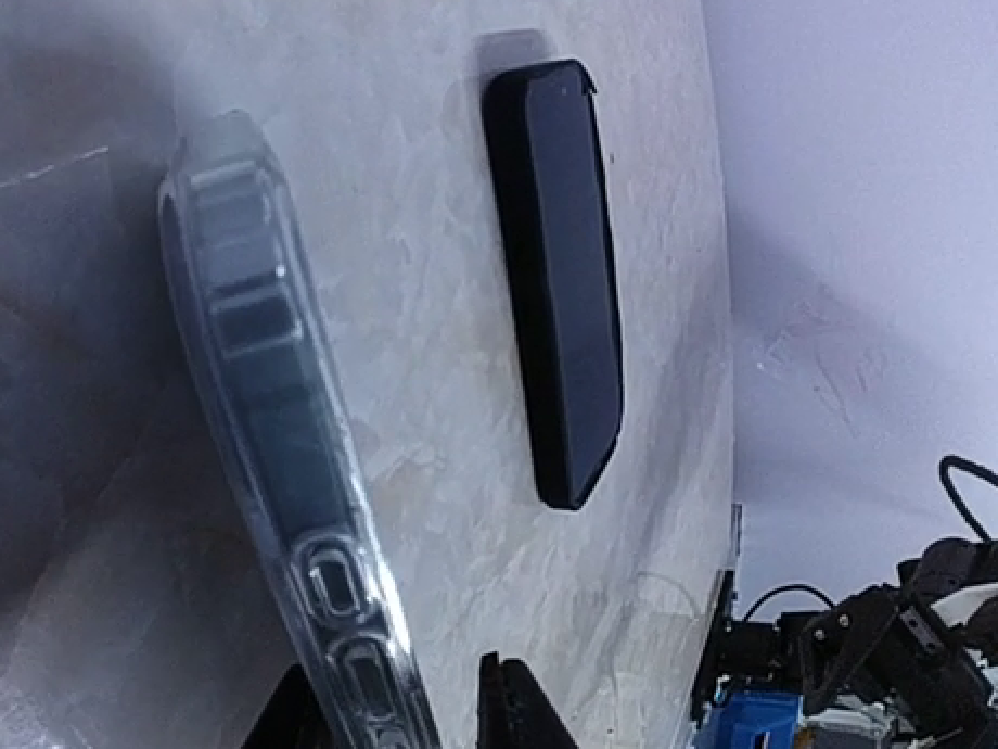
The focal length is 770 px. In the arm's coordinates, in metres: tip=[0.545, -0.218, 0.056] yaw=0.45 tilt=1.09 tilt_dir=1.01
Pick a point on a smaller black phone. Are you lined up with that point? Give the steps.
Smaller black phone: pixel (536, 109)
Spot straight below the gripper: (178, 625)
Gap right in the picture: about 0.130 m
Gap up in the picture: about 0.116 m
Picture right, in the arm's axes = (cos(yaw), sin(yaw)) = (cos(0.45), sin(0.45)) = (0.900, 0.435)
Picture up, in the arm's axes = (-sin(yaw), cos(yaw)) = (-0.435, 0.900)
Move = gap right * picture right + gap up * picture up = 0.130 * (0.900, 0.435) + 0.116 * (-0.435, 0.900) = (0.067, 0.161) m
New position = tip + move = (0.545, -0.218) + (0.067, 0.161) = (0.612, -0.057) m
Length of the move = sqrt(0.067^2 + 0.161^2) = 0.174 m
Lined up (within 0.02 m)? 0.174 >= 0.02, so no
